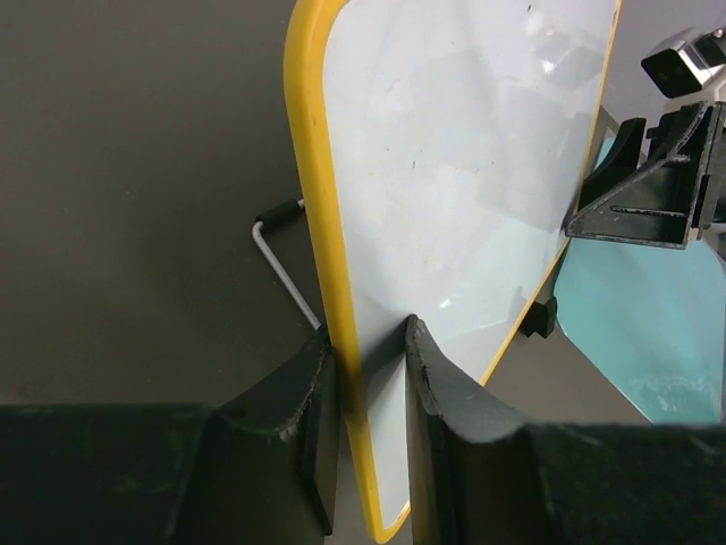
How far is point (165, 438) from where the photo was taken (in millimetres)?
35

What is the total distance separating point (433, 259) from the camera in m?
0.15

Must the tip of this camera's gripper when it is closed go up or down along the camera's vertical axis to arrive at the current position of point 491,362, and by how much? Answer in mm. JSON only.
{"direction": "down", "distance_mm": 33}

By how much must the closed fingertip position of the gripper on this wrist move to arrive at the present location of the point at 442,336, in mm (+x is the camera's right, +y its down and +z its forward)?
(29, 6, 27)

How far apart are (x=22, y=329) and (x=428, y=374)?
7.10 inches

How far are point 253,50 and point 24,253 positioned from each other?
18.6cm

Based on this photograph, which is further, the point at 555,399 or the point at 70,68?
the point at 555,399

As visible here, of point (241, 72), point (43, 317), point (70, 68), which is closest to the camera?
point (43, 317)

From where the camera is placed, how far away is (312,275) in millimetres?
263

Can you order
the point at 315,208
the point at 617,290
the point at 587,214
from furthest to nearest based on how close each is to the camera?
the point at 617,290 > the point at 587,214 > the point at 315,208

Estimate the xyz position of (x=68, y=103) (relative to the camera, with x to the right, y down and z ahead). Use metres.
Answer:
(-0.151, -0.085, 0.221)

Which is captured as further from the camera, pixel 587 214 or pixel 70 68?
pixel 587 214

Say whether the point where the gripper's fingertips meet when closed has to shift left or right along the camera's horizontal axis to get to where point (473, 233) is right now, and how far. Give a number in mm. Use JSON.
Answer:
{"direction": "right", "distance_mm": 41}

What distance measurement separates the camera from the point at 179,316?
0.713 ft

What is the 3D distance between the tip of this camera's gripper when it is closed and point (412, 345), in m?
0.03

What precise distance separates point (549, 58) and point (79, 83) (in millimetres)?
234

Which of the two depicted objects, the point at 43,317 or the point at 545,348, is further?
the point at 545,348

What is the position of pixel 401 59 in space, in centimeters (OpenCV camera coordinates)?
(0.8, -5.0, 10.3)

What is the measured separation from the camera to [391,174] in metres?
0.11

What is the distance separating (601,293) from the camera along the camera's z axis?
414 mm

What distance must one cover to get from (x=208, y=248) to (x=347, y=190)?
0.16 meters

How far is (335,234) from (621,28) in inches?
23.41

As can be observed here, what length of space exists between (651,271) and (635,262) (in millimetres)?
29

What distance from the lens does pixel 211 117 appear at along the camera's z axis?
260mm

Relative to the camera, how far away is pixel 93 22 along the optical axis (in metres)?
0.24

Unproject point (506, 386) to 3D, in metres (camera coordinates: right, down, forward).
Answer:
(0.099, 0.081, 0.317)

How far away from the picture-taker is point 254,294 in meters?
0.24
